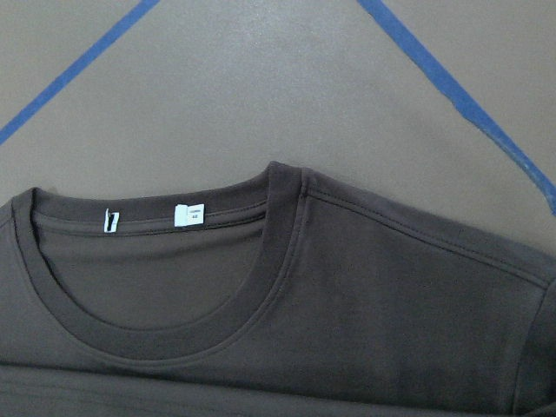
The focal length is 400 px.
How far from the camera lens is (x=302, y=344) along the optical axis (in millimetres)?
221

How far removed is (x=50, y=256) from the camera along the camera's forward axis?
26.9 cm

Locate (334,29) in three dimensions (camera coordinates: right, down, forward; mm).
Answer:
(33, -106, 241)

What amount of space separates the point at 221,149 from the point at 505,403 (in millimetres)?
203

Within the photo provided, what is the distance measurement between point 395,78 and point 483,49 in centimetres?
4.8

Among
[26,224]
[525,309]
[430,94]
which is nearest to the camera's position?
[525,309]

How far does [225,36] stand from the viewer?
25.9 cm

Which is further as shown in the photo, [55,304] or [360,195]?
[55,304]

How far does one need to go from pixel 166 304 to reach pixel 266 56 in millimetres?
165

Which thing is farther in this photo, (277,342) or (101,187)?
(101,187)

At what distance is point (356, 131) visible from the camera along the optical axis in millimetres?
230

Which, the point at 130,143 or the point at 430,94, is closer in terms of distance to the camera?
the point at 430,94

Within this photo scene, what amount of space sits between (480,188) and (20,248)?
0.293 meters

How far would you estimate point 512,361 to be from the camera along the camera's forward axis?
0.635 feet

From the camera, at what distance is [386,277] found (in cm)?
21.4

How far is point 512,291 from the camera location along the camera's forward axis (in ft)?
0.649

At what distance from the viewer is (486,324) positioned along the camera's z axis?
0.653ft

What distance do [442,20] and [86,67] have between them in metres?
0.236

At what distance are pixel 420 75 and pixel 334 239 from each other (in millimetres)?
104

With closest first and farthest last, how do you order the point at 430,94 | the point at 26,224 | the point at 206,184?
1. the point at 430,94
2. the point at 206,184
3. the point at 26,224

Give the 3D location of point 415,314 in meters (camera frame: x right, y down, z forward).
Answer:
(0.071, 0.055, 0.208)

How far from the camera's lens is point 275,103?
244 millimetres

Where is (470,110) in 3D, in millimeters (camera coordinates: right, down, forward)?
(103, -52, 215)
